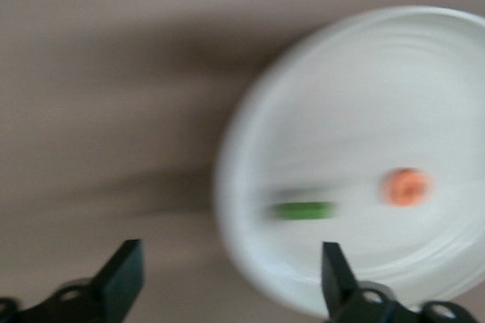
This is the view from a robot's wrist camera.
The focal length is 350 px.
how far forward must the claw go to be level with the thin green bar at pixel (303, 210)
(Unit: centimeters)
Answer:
5.2 cm
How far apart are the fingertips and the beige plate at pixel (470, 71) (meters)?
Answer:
0.165 m
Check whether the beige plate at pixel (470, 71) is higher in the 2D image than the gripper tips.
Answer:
yes
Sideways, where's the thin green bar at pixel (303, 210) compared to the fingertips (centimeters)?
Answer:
right 4.0 cm
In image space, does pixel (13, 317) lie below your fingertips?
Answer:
yes
